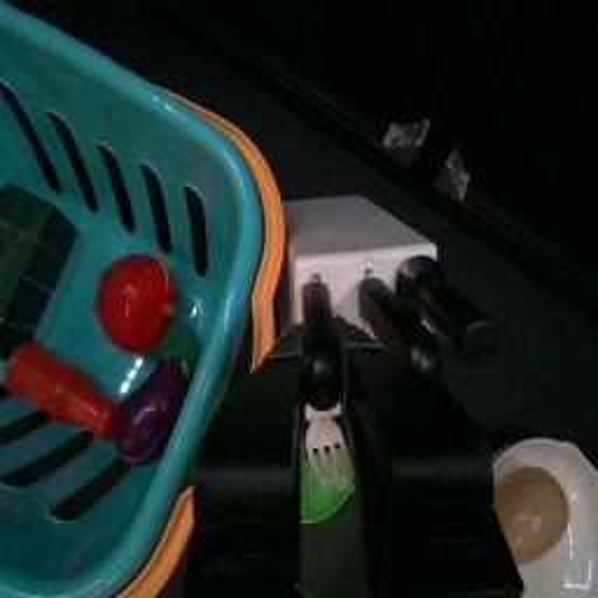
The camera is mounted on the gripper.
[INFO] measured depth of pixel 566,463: 32 centimeters
